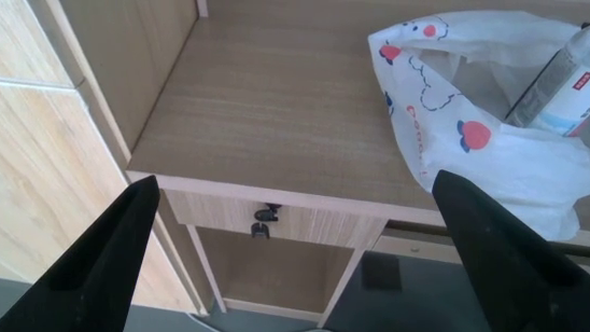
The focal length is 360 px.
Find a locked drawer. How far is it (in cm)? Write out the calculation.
Position in the image: (324, 226)
Edges: (172, 207), (379, 234)
Apparent span = sqrt((379 - 172)^2 + (234 - 207)^2) = 209 px
Actual span ≈ 28.3 cm
Distance = focal length * actual span / apparent span = 360 * 28.3 / 209 = 48.7 cm
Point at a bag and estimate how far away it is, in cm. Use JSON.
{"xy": [459, 60], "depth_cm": 49.8}
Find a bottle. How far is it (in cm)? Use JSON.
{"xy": [564, 96], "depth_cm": 31.2}
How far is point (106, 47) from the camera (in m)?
0.34
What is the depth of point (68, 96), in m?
0.33
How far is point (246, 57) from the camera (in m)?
0.52
